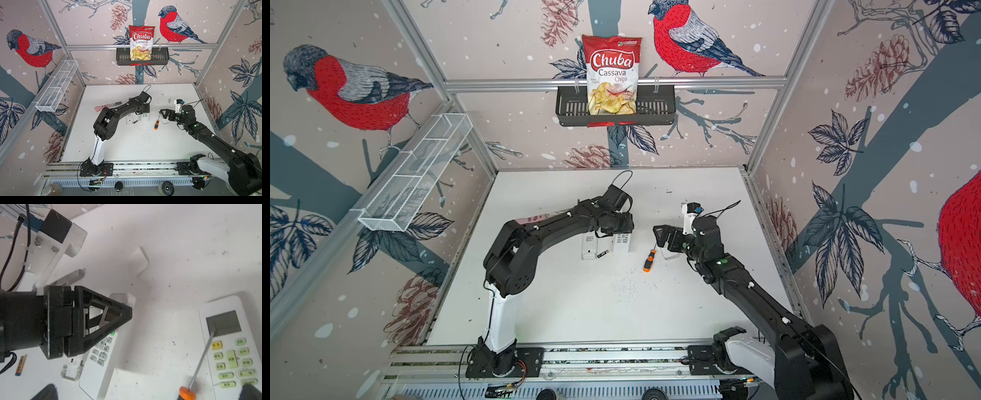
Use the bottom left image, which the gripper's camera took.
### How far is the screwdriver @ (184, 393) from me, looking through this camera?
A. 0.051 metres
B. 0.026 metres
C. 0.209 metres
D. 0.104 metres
C

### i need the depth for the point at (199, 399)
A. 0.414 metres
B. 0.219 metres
B

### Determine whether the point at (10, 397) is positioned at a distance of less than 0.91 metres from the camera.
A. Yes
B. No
A

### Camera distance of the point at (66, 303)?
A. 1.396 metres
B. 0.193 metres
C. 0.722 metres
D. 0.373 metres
B

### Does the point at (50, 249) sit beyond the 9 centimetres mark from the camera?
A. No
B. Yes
B

